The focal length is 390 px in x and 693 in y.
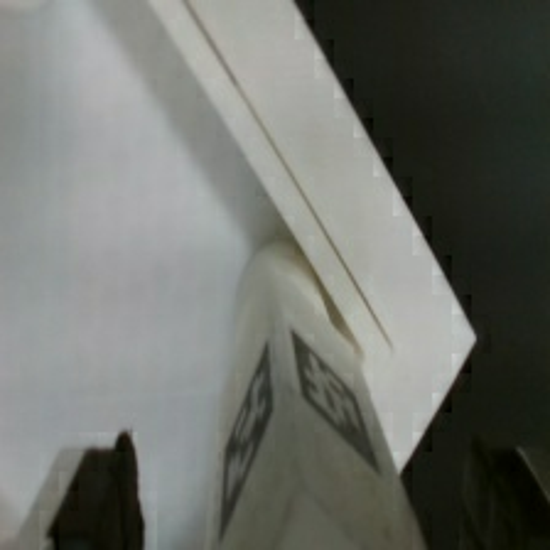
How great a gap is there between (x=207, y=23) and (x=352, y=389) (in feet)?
0.227

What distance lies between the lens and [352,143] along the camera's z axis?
117 millimetres

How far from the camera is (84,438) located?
0.503 feet

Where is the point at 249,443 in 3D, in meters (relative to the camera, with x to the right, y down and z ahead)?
(-0.006, 0.021, 0.082)

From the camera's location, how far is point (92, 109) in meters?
0.136

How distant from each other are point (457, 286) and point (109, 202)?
0.445ft

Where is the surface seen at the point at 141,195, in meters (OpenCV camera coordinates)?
(-0.050, -0.015, 0.141)

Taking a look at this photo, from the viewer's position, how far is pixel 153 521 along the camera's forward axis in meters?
0.160

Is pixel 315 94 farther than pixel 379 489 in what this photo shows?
Yes

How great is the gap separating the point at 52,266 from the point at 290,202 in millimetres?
90

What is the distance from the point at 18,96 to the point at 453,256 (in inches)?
6.44

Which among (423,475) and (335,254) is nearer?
(335,254)

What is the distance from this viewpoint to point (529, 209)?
0.155 meters

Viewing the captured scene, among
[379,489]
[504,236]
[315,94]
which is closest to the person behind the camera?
[379,489]

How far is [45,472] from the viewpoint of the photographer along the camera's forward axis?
0.506ft

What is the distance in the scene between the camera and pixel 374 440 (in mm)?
89

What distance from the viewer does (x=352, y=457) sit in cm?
7.4

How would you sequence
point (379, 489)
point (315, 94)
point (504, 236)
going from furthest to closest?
1. point (504, 236)
2. point (315, 94)
3. point (379, 489)

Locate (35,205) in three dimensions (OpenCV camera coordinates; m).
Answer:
(-0.087, -0.013, 0.139)

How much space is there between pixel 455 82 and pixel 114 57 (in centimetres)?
12.4

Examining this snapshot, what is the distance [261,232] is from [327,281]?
0.033m

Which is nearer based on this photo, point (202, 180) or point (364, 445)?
point (364, 445)

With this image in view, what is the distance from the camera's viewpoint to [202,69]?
11.1 cm
